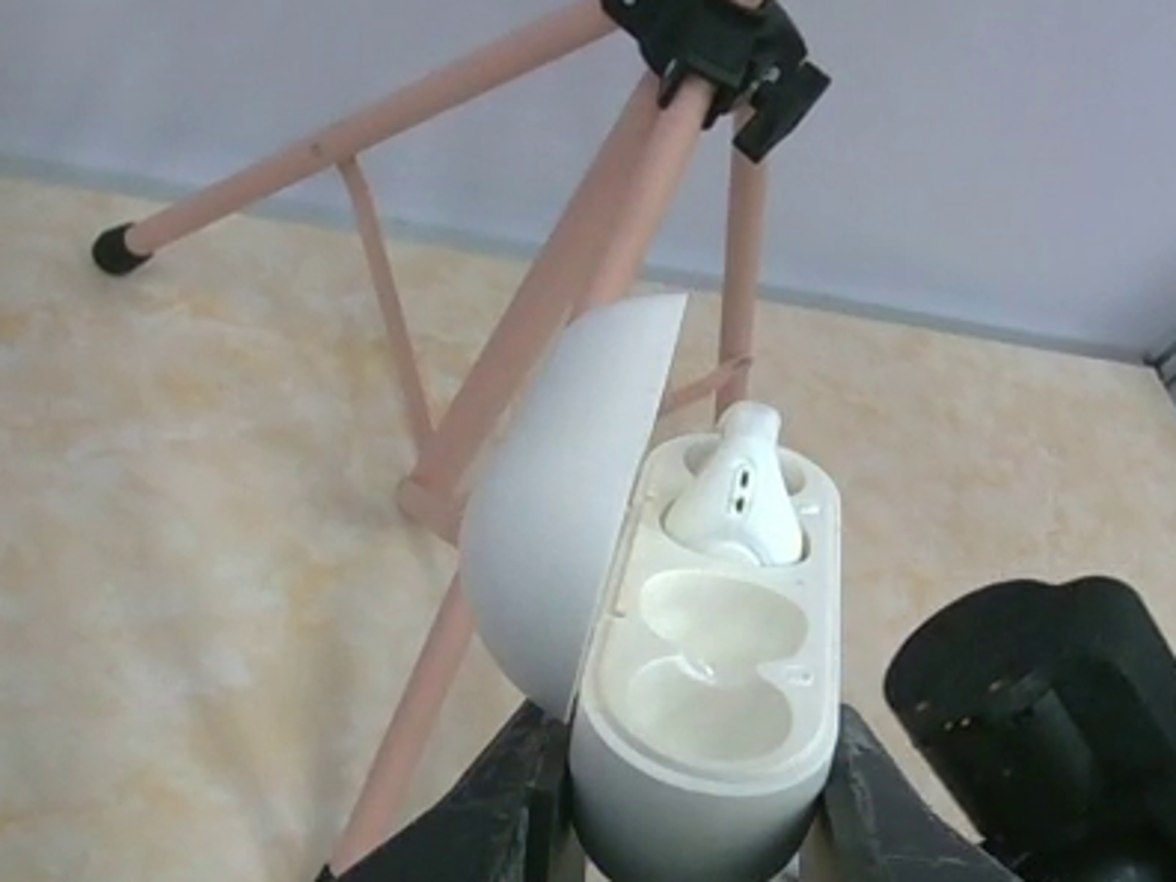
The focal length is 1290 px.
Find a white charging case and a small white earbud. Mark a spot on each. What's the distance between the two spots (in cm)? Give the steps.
White charging case: pixel (663, 642), depth ≈ 11.8 cm
Small white earbud: pixel (735, 521), depth ≈ 13.1 cm
Difference across the image ≈ 1.4 cm
Depth difference = 13.1 - 11.8 = 1.3 cm
Total distance = √(difference across the image² + depth difference²) = √(1.4² + 1.3²) = 1.9 cm
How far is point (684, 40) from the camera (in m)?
0.362
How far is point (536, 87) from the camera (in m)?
0.678
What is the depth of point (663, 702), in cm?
11.3
